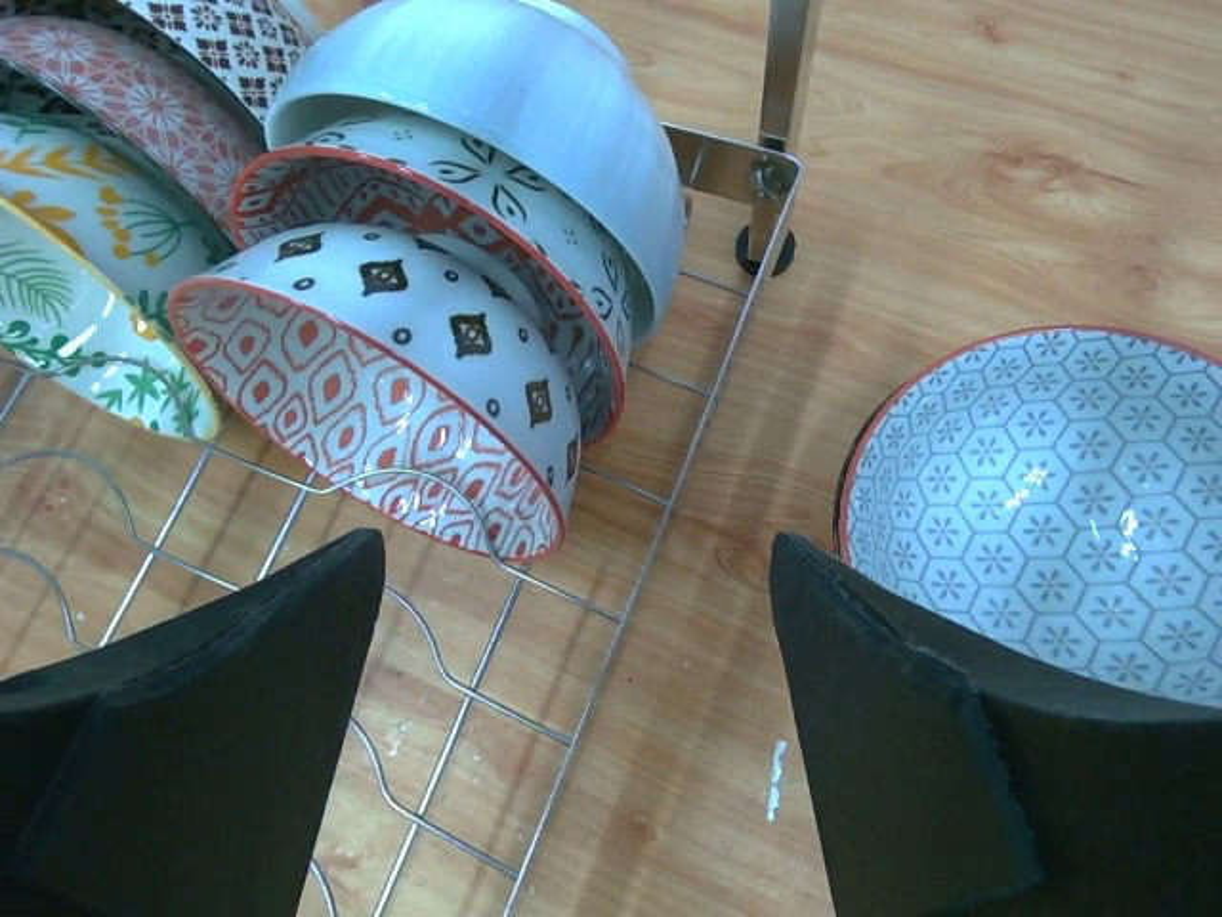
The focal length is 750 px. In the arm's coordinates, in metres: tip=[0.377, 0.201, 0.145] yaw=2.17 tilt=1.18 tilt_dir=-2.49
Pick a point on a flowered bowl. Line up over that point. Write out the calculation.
Flowered bowl: at (1033, 488)
Where the gripper would land: (623, 611)
Gap right in the picture ≈ 0.135 m
Gap up in the picture ≈ 0.036 m
Picture right, in the arm's axes = (cos(yaw), sin(yaw)) = (cos(2.17), sin(2.17)) = (-0.564, 0.826)
Picture up, in the arm's axes = (-sin(yaw), cos(yaw)) = (-0.826, -0.564)
Move = gap right × picture right + gap up × picture up = 0.135 × (-0.564, 0.826) + 0.036 × (-0.826, -0.564) = (-0.106, 0.091) m
New position = tip + move = (0.377, 0.201) + (-0.106, 0.091) = (0.271, 0.292) m
Distance to move = √((-0.106)² + 0.091²) = 0.140 m
Lined up already (within 0.02 m)? 0.140 ≥ 0.02, so no
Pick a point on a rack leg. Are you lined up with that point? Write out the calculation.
Rack leg: at (774, 109)
Where the gripper would land: (623, 611)
Gap right in the picture ≈ 0.052 m
Gap up in the picture ≈ 0.134 m
Picture right, in the arm's axes = (cos(yaw), sin(yaw)) = (cos(2.17), sin(2.17)) = (-0.564, 0.826)
Picture up, in the arm's axes = (-sin(yaw), cos(yaw)) = (-0.826, -0.564)
Move = gap right × picture right + gap up × picture up = 0.052 × (-0.564, 0.826) + 0.134 × (-0.826, -0.564) = (-0.140, -0.033) m
New position = tip + move = (0.377, 0.201) + (-0.140, -0.033) = (0.237, 0.168) m
Distance to move = √((-0.140)² + (-0.033)²) = 0.144 m
Lined up (within 0.02 m)? 0.144 ≥ 0.02, so no
